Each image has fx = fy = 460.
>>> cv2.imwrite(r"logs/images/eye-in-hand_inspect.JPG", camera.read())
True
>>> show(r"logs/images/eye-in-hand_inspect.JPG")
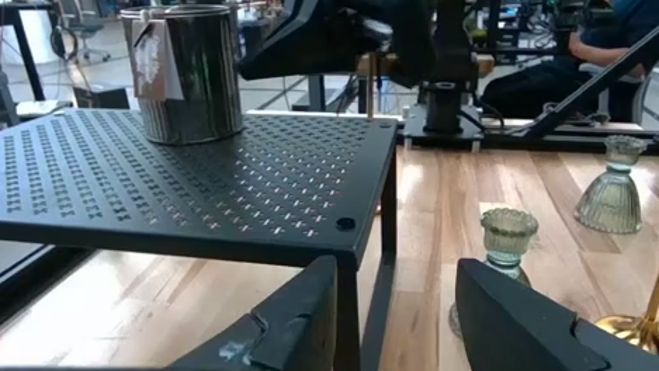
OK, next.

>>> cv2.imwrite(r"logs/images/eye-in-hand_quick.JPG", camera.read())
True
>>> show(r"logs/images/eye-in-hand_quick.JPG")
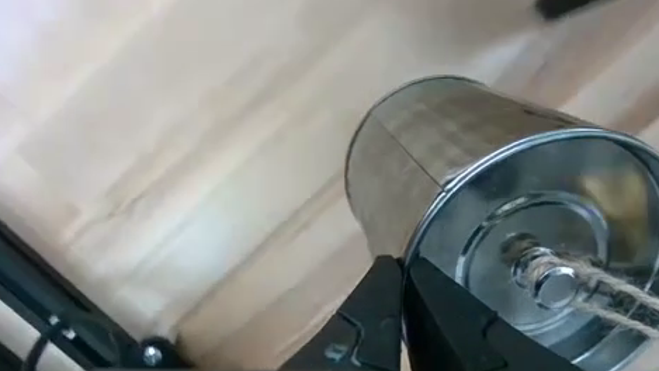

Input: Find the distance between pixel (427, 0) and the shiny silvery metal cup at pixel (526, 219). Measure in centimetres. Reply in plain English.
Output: Roughly 22.0 cm in a straight line.
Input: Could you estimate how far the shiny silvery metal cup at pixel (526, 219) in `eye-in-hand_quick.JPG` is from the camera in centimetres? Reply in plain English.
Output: Its depth is about 11.8 cm.
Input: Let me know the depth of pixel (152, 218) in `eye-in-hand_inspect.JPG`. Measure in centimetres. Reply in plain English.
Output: That's 27.6 cm.
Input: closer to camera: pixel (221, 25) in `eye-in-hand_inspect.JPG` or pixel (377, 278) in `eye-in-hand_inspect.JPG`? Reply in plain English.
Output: Pixel (221, 25) in `eye-in-hand_inspect.JPG` is nearer.
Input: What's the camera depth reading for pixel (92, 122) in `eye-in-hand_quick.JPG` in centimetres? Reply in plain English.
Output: 29.5 cm, roughly.
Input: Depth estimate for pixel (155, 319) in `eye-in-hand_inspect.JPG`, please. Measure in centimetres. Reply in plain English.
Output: Roughly 43.8 cm from the viewpoint.
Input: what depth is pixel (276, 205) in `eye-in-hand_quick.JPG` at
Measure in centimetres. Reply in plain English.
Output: I'd say 30.9 cm.
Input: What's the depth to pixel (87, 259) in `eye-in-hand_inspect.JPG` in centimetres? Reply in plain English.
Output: It's about 53.9 cm away.
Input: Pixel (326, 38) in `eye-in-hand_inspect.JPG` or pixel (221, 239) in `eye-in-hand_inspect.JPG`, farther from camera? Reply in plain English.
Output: It would be pixel (326, 38) in `eye-in-hand_inspect.JPG`.
